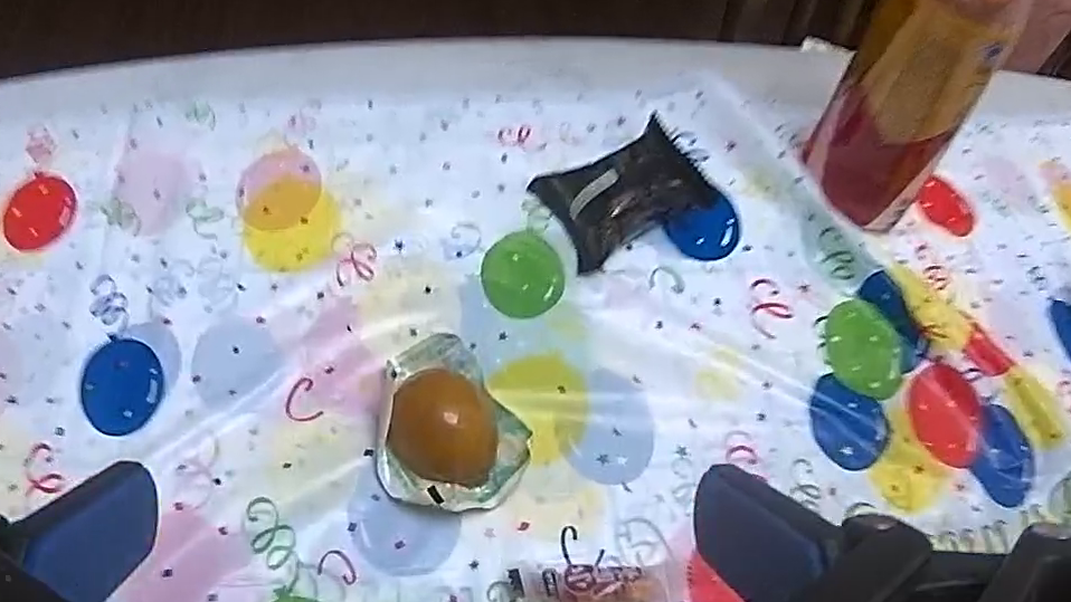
Edge to edge, the brown egg-shaped treat spans 3.9 centimetres.
